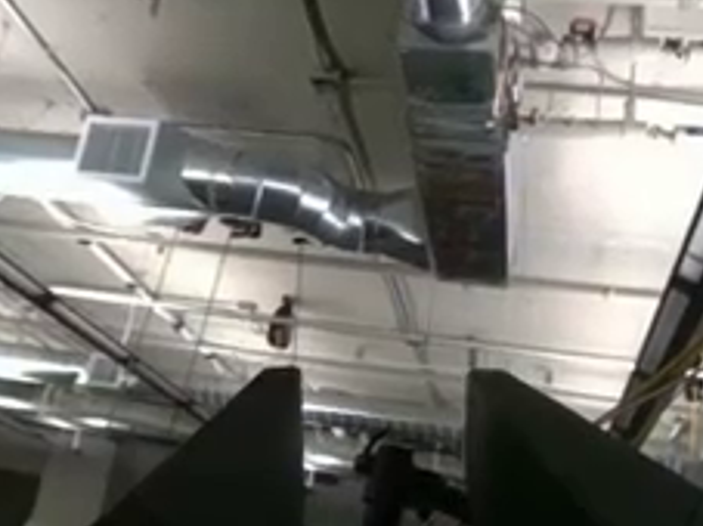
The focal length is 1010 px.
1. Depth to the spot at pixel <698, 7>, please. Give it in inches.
102
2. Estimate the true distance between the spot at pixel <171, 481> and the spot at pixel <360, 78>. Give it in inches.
124
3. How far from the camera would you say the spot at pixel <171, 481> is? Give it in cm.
8
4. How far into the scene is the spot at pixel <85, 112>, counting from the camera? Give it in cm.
365
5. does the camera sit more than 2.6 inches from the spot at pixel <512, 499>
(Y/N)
Y.
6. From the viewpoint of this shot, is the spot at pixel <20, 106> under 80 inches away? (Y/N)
N.
